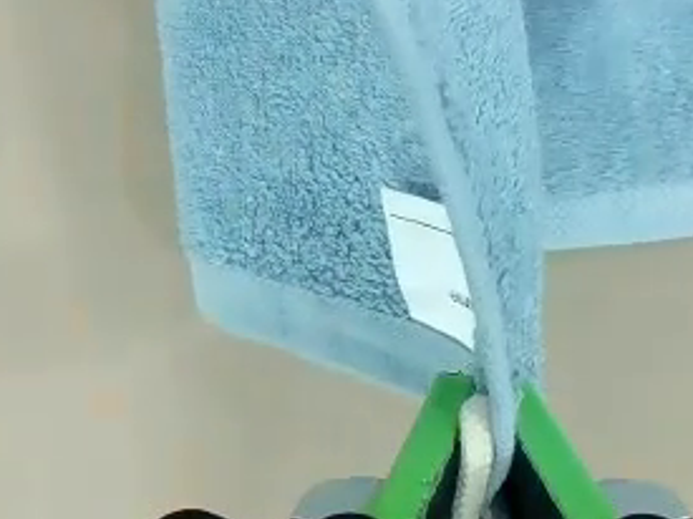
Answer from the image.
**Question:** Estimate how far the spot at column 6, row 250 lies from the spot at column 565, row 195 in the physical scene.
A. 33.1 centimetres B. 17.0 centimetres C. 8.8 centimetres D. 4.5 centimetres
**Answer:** B

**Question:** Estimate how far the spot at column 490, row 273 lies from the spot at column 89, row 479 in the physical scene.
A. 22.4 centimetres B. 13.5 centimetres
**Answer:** A

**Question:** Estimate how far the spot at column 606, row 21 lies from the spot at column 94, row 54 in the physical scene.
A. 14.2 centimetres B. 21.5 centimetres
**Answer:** A

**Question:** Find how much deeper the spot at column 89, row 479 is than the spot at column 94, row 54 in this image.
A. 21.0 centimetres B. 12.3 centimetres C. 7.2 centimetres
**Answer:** C

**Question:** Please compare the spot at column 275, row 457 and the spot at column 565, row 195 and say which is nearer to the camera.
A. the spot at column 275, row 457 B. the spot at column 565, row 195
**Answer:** B

